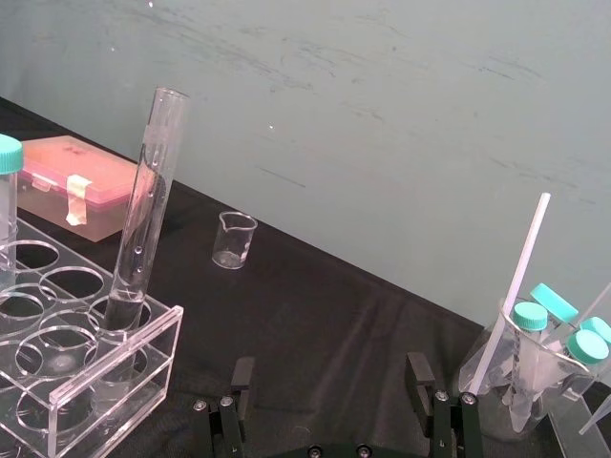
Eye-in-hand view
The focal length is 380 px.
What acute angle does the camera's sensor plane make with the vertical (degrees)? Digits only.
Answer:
26
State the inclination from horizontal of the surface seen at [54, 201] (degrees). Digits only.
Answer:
87
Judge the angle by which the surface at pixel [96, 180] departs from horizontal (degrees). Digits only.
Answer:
4
